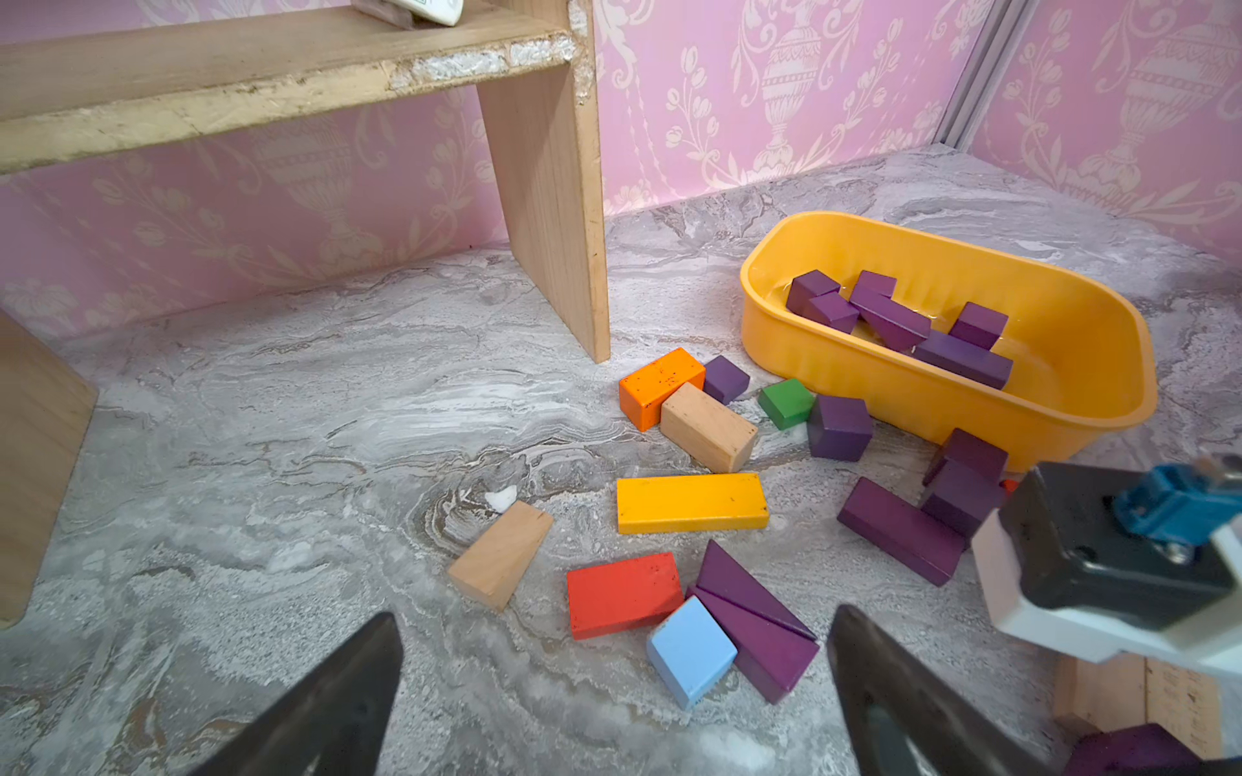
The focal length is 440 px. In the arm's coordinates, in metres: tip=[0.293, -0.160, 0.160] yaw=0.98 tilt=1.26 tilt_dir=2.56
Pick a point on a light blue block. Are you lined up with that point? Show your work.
Light blue block: pixel (692, 653)
Where the gripper would land if lowered straight down: (619, 746)
Gap right in the picture ~ 0.034 m
Gap up in the picture ~ 0.028 m
Picture right, in the arm's axes = (cos(yaw), sin(yaw)) = (cos(0.98), sin(0.98)) = (0.557, 0.830)
Picture up, in the arm's axes = (-sin(yaw), cos(yaw)) = (-0.830, 0.557)
Move = gap right * picture right + gap up * picture up = 0.034 * (0.557, 0.830) + 0.028 * (-0.830, 0.557) = (-0.004, 0.044) m
New position = tip + move = (0.293, -0.160) + (-0.004, 0.044) = (0.289, -0.116) m
Length of the move = sqrt((-0.004)**2 + 0.044**2) = 0.044 m
Lined up (within 0.02 m)? 0.044 >= 0.02, so no
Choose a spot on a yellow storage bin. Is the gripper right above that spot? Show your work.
Yellow storage bin: pixel (1076, 341)
Where the gripper would land if lowered straight down: (619, 746)
Gap right in the picture ~ 0.339 m
Gap up in the picture ~ 0.216 m
Picture right, in the arm's axes = (cos(yaw), sin(yaw)) = (cos(0.98), sin(0.98)) = (0.557, 0.830)
Picture up, in the arm's axes = (-sin(yaw), cos(yaw)) = (-0.830, 0.557)
Move = gap right * picture right + gap up * picture up = 0.339 * (0.557, 0.830) + 0.216 * (-0.830, 0.557) = (0.010, 0.402) m
New position = tip + move = (0.293, -0.160) + (0.010, 0.402) = (0.303, 0.242) m
Length of the move = sqrt(0.010**2 + 0.402**2) = 0.402 m
Lined up (within 0.02 m)? 0.402 >= 0.02, so no
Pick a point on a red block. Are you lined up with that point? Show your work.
Red block: pixel (623, 596)
Where the gripper would land if lowered straight down: (619, 746)
Gap right in the picture ~ 0.003 m
Gap up in the picture ~ 0.057 m
Picture right, in the arm's axes = (cos(yaw), sin(yaw)) = (cos(0.98), sin(0.98)) = (0.557, 0.830)
Picture up, in the arm's axes = (-sin(yaw), cos(yaw)) = (-0.830, 0.557)
Move = gap right * picture right + gap up * picture up = 0.003 * (0.557, 0.830) + 0.057 * (-0.830, 0.557) = (-0.046, 0.034) m
New position = tip + move = (0.293, -0.160) + (-0.046, 0.034) = (0.247, -0.126) m
Length of the move = sqrt((-0.046)**2 + 0.034**2) = 0.057 m
Lined up (within 0.02 m)? 0.057 >= 0.02, so no
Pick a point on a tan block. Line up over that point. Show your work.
Tan block: pixel (700, 424)
Where the gripper would land if lowered straight down: (619, 746)
Gap right in the picture ~ 0.054 m
Gap up in the picture ~ 0.152 m
Picture right, in the arm's axes = (cos(yaw), sin(yaw)) = (cos(0.98), sin(0.98)) = (0.557, 0.830)
Picture up, in the arm's axes = (-sin(yaw), cos(yaw)) = (-0.830, 0.557)
Move = gap right * picture right + gap up * picture up = 0.054 * (0.557, 0.830) + 0.152 * (-0.830, 0.557) = (-0.096, 0.129) m
New position = tip + move = (0.293, -0.160) + (-0.096, 0.129) = (0.197, -0.031) m
Length of the move = sqrt((-0.096)**2 + 0.129**2) = 0.161 m
Lined up before the move (within 0.02 m)? 0.161 >= 0.02, so no
